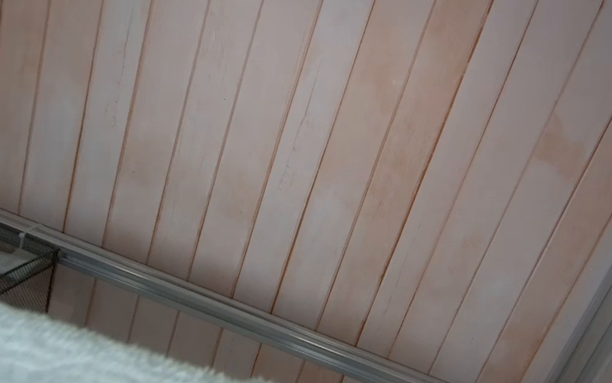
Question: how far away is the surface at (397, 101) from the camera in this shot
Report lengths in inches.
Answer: Roughly 21.5 inches from the viewpoint.

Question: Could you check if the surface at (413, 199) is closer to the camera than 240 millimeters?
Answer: no

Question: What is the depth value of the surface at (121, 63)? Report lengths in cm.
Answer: 57.7 centimeters from the camera.

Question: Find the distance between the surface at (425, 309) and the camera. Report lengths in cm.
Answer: 59.3 centimeters, roughly.

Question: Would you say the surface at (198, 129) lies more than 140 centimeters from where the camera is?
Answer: no

